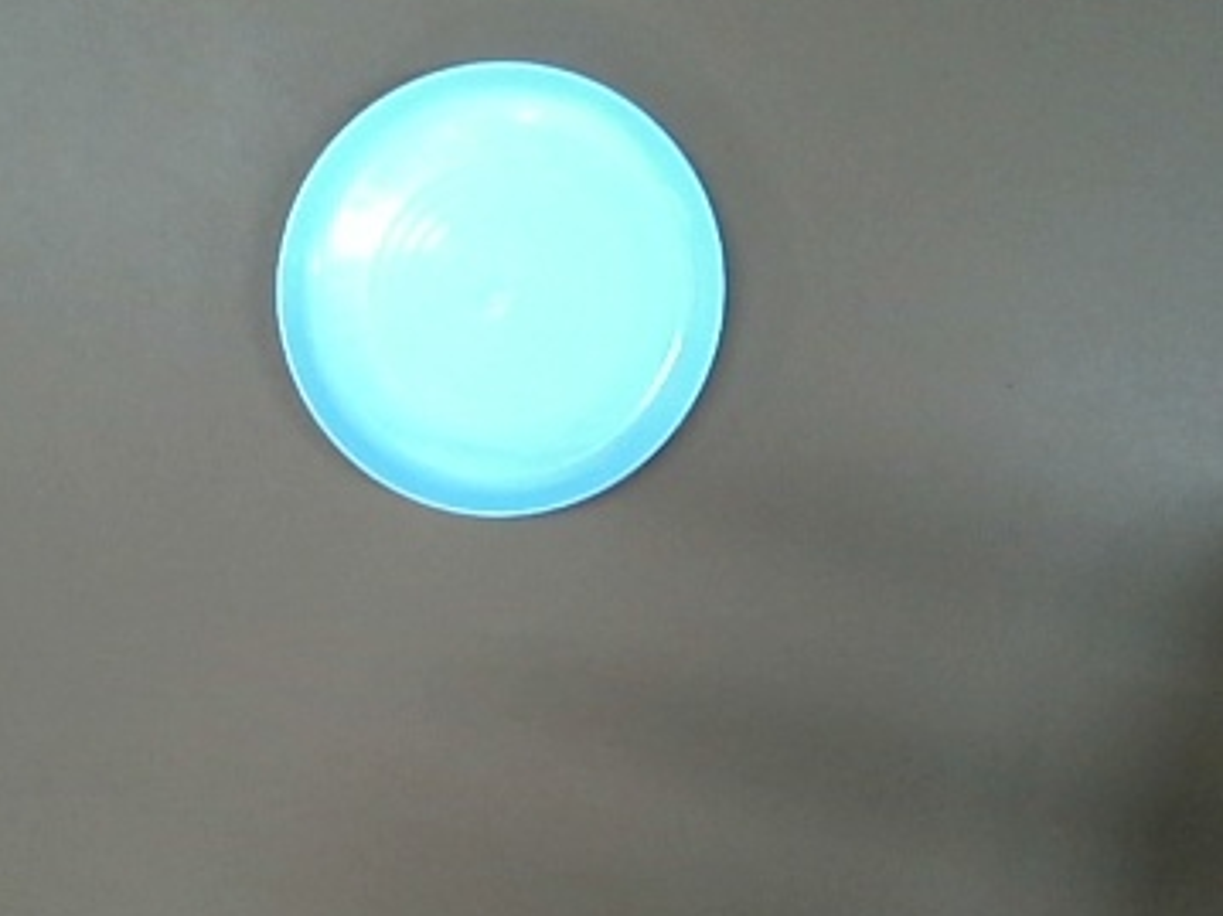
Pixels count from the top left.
Find a blue plate and give the pixel. If something is missing from the image, reply "none".
499,287
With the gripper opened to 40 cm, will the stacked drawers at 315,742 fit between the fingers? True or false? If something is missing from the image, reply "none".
none
